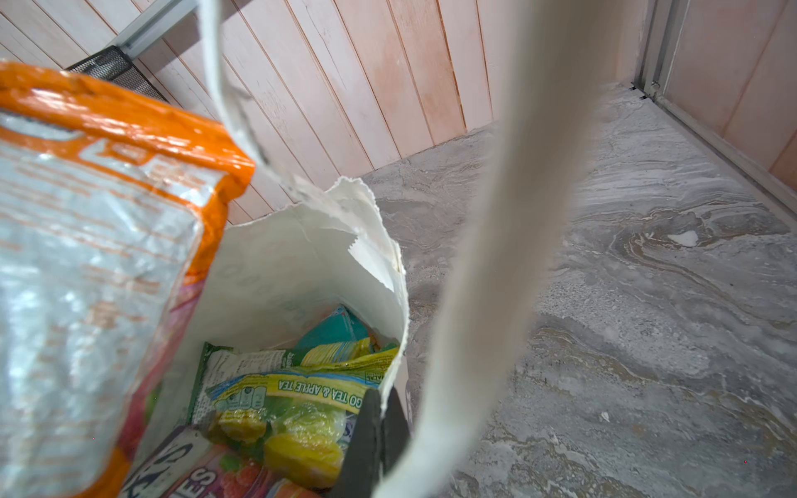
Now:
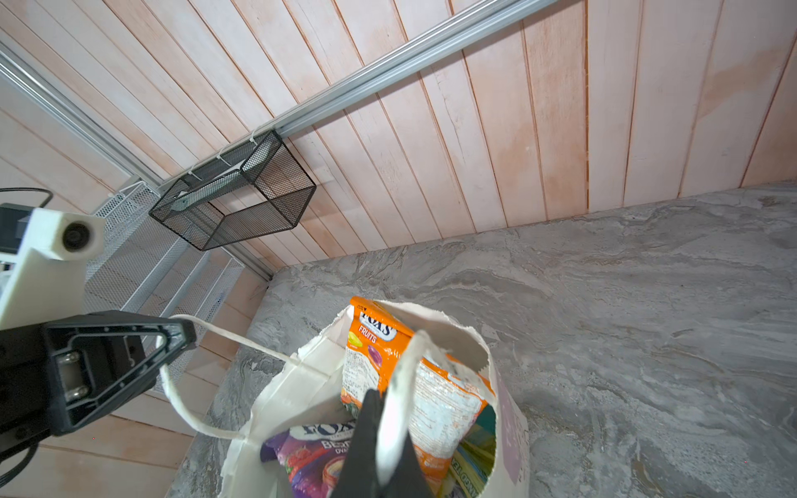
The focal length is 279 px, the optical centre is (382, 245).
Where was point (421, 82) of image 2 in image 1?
out of view
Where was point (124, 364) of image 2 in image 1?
moved
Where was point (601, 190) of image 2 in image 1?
[473, 106]
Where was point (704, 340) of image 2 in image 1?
[551, 204]
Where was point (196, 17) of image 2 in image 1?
out of view
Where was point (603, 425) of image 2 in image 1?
[475, 295]
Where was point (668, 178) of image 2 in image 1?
[520, 84]
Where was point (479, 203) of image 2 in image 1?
[369, 133]
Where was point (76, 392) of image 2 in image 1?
moved
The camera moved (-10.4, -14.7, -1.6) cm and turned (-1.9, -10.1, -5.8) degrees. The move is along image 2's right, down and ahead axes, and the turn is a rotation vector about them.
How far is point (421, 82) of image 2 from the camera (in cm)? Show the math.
In image 1: out of view, so can't triangulate
Depth ≈ 43.7 cm
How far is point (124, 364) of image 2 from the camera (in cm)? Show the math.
In image 1: it moved, so can't triangulate
Depth ≈ 19.4 cm
